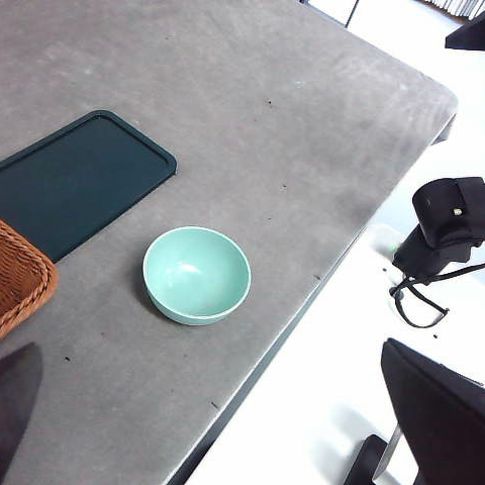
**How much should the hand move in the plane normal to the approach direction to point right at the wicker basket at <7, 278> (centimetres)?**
Left 22.1 centimetres, then down 13.7 centimetres.

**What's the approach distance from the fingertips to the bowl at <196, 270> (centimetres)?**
40.9 centimetres.

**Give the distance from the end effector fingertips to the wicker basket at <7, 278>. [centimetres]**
43.1 centimetres.

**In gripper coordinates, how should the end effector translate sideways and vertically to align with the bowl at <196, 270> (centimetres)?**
Left 2.2 centimetres, then down 15.7 centimetres.

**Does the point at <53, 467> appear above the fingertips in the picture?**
No.

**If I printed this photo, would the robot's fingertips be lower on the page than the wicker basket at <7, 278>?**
Yes.

